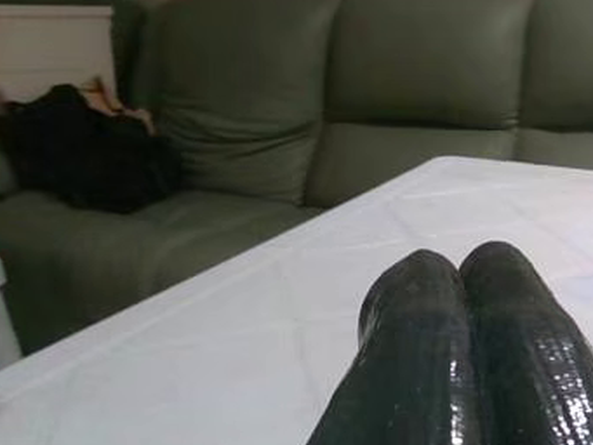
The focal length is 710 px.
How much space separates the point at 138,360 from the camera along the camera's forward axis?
364mm

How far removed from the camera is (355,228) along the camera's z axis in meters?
0.554

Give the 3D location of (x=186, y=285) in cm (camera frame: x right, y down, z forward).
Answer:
(-6.8, 4.0, 45.6)

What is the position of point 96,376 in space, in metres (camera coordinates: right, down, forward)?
(-0.095, 0.074, 0.351)

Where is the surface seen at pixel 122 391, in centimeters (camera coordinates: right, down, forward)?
(-7.9, 7.8, 33.5)

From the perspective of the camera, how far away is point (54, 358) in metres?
0.371

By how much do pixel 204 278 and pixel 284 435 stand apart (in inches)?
7.32

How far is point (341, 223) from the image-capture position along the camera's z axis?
572 millimetres

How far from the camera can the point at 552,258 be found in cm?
47.6

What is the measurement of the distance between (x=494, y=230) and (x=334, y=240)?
12.8 cm

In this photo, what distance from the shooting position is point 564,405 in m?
0.060

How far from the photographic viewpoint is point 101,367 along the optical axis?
360mm

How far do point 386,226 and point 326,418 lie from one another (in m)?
0.495

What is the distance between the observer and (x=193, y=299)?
43.4cm

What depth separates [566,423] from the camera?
5.9 centimetres
